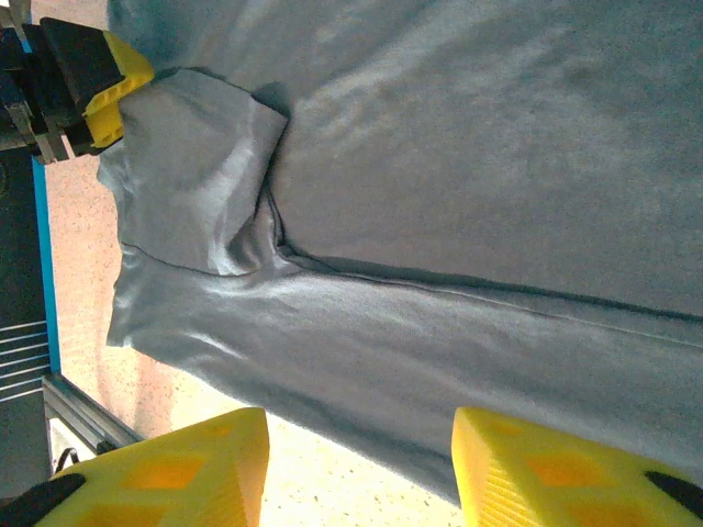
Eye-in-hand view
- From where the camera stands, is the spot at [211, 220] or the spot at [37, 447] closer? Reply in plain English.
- Between the spot at [211, 220] and the spot at [37, 447], the one that comes first in depth is the spot at [211, 220].
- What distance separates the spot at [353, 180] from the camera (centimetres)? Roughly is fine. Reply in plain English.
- The camera is separated from the spot at [353, 180] by 26 centimeters.
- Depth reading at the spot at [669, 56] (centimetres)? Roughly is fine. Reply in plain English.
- The spot at [669, 56] has a depth from the camera of 16 centimeters.
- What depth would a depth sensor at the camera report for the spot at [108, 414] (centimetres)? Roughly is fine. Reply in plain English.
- From the viewpoint of this photo, the spot at [108, 414] is 54 centimeters away.
